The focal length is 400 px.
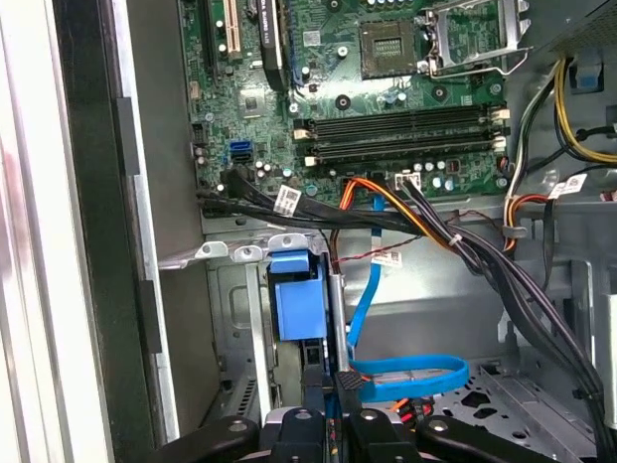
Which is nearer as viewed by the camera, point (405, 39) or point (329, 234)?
point (329, 234)

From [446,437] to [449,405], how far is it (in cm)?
20.4

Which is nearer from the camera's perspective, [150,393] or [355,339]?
[150,393]

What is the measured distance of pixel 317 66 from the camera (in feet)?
1.012

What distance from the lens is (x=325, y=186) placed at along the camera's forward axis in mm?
311

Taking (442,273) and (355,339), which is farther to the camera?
(442,273)

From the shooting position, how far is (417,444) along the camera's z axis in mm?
108

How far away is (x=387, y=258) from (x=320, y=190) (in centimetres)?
8.0

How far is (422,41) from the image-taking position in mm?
306

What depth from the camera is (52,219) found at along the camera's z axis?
337 millimetres

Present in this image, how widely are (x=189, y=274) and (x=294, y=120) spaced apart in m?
0.136

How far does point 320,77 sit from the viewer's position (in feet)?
1.013

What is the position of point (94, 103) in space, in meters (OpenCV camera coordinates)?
(-0.085, -0.051, 0.156)

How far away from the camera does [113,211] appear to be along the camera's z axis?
158 mm

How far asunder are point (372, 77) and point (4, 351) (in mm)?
394

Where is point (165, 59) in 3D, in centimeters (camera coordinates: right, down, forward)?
(-9.6, -11.6, 26.4)

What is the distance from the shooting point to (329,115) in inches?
12.21

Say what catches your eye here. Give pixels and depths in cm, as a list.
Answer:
- disk [294,306]: 17.6 cm
